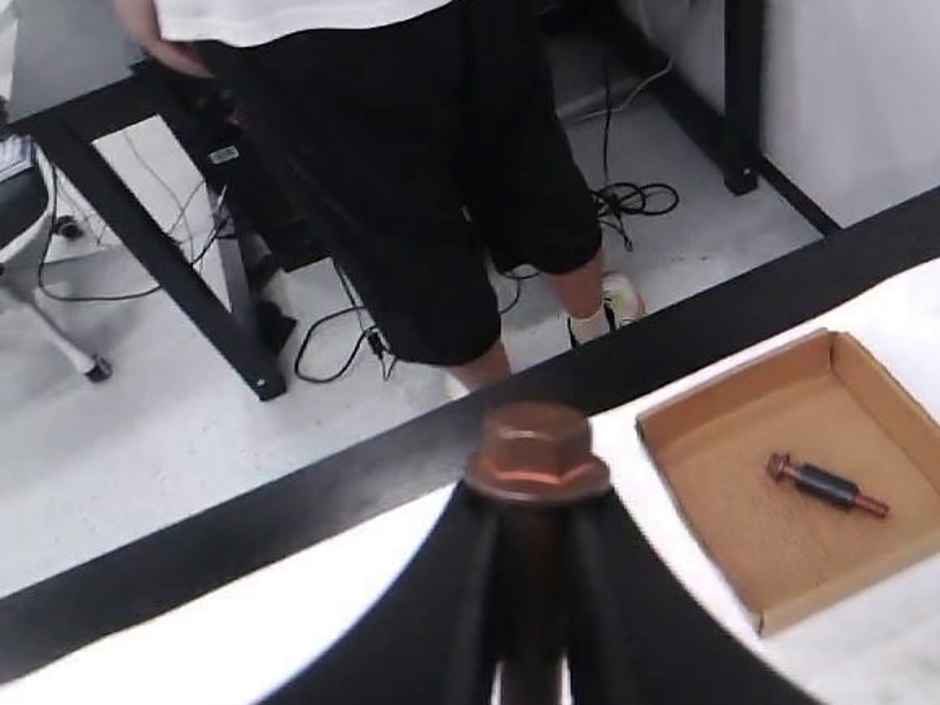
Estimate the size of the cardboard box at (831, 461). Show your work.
Real size ≈ 16.3 cm
Endpoints: (692, 531), (927, 414)
Apparent size = sqrt((927 - 692)^2 + (531 - 414)^2) = 263 px
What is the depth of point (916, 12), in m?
1.112
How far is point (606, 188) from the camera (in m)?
1.888
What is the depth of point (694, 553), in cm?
51.5
